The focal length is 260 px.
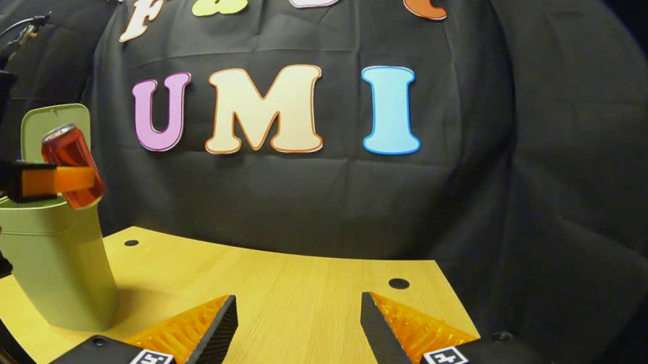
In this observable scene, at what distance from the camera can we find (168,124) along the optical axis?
29.55 inches

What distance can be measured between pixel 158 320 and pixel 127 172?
2.352ft

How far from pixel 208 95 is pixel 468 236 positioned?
965mm

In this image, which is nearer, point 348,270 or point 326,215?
point 348,270

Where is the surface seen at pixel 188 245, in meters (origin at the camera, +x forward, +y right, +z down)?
(0.710, -0.418, 0.220)

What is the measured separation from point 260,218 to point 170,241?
1.058ft

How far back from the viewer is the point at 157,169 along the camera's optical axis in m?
0.772

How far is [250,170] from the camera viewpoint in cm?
73.6

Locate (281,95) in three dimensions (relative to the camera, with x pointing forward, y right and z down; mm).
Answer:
(709, -116, -286)

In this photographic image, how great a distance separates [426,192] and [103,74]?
55.57 inches

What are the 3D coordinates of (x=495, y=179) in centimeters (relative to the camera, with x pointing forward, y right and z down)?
(69.7, 54.5, -2.3)

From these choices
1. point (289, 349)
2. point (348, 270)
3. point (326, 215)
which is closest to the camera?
point (289, 349)

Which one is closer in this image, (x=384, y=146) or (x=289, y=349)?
(x=289, y=349)

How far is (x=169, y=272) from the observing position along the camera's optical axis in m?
0.524

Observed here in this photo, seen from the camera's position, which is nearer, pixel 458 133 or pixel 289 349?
pixel 289 349

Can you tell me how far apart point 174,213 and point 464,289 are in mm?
1059

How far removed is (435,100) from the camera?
675 millimetres

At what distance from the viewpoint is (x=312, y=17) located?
69.9 centimetres

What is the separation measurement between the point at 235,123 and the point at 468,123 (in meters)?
0.685

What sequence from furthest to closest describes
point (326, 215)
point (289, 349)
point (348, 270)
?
point (326, 215) → point (348, 270) → point (289, 349)

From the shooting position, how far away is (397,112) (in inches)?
27.00

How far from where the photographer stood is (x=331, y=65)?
697 mm

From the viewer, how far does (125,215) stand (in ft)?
2.671
